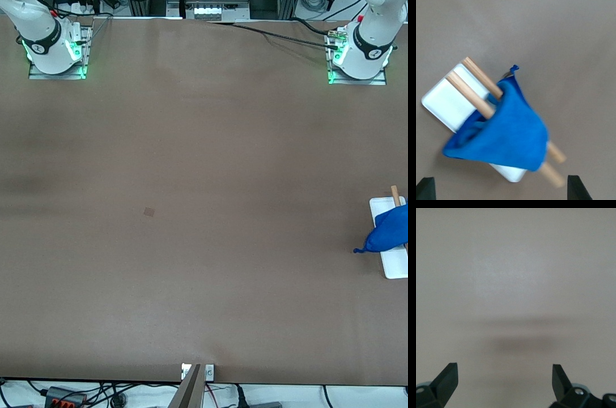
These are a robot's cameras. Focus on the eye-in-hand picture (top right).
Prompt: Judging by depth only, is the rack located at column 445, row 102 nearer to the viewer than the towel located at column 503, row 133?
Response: no

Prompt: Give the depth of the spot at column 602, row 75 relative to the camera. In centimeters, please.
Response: 61.1 cm

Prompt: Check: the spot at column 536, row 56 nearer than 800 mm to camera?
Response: yes

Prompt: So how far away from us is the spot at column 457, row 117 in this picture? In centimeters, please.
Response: 41.4 cm

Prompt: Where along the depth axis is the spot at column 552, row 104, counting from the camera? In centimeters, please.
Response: 52.2 cm

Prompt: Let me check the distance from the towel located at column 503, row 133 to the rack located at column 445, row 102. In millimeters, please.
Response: 160 mm

